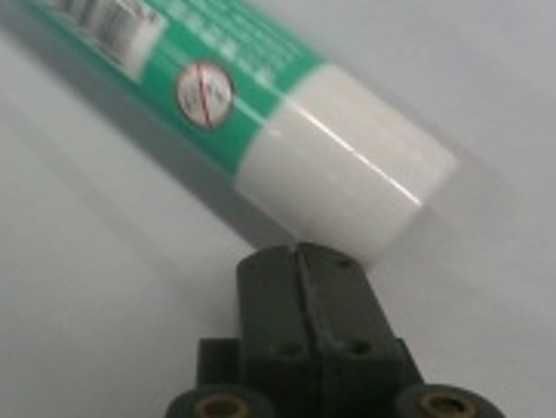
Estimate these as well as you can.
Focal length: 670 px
Can you tell if point x=480, y=75 is more than 6 cm away from the camera?
=> Yes
Distance of point x=210, y=145 from camera < 20 cm?
=> Yes
What's the depth to point x=38, y=182, in centimetres?
=> Approx. 12.1 cm
Report the depth value at point x=287, y=56. (in centimetres)
=> Approx. 11.0 cm
Is point x=465, y=26 farther from the camera than point x=262, y=121, or is it the other way around?
=> Point x=465, y=26
What's the depth of point x=127, y=225 in this frame, in centimetres?
=> Approx. 11.9 cm
